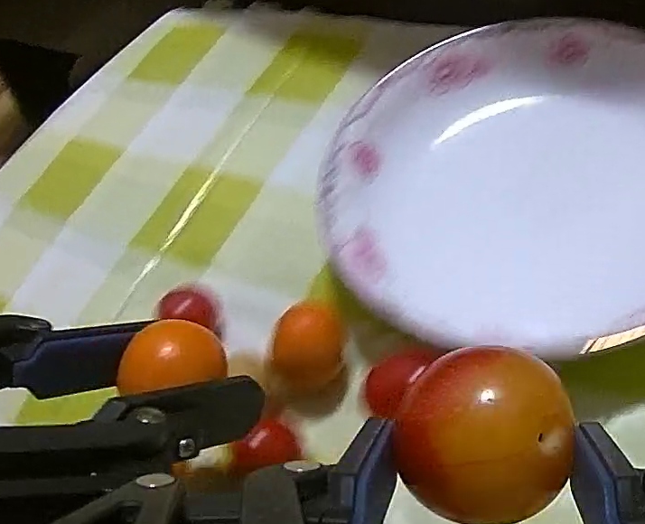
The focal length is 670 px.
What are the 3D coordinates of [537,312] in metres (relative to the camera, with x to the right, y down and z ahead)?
(0.082, 0.019, 0.248)

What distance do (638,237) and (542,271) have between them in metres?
0.043

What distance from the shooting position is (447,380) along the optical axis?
0.136m

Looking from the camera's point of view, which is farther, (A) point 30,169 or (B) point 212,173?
(A) point 30,169

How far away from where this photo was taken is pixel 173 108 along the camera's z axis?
415 mm

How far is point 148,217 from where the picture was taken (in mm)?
361

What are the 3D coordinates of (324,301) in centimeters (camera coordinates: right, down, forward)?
(0.1, 1.7, 29.5)

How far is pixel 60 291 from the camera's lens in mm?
348

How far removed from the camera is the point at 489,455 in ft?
0.411

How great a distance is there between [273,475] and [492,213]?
20.9 cm

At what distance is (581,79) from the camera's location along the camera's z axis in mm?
303

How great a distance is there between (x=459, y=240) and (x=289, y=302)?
8.0cm

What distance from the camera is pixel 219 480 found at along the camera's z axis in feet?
0.798

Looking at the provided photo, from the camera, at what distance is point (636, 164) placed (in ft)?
0.898

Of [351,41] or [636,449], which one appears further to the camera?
[351,41]

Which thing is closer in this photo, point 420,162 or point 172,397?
point 172,397

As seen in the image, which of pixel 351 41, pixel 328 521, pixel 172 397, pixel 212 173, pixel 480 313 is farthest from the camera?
pixel 351 41

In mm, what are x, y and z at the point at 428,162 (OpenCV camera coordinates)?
(49, -47, 312)

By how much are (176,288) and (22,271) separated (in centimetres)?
13.3

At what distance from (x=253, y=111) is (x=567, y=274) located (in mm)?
213

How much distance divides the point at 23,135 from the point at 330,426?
3.074 feet

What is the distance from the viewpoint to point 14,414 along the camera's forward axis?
30.8cm

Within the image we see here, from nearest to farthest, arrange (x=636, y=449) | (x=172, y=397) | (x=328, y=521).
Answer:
(x=328, y=521) < (x=172, y=397) < (x=636, y=449)
